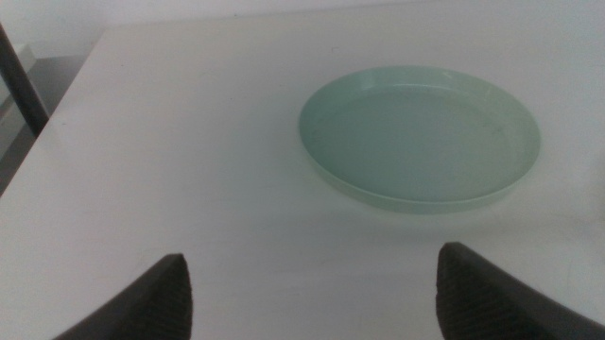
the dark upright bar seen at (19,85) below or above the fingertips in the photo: above
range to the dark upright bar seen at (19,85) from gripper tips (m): 0.38
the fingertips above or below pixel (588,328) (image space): above
